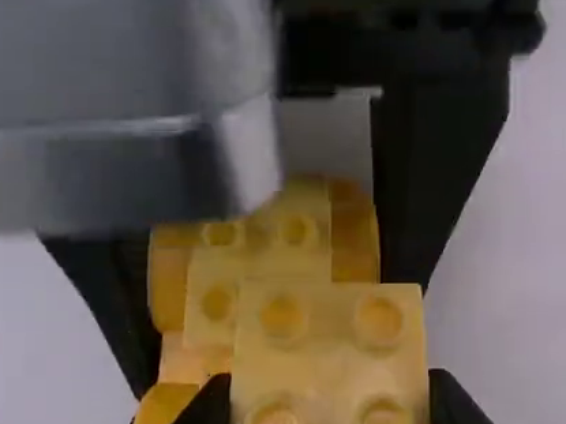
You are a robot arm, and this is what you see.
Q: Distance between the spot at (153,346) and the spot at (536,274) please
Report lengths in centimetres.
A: 11.2
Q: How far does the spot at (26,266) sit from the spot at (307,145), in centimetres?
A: 9.5
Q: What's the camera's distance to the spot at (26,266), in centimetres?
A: 16.9
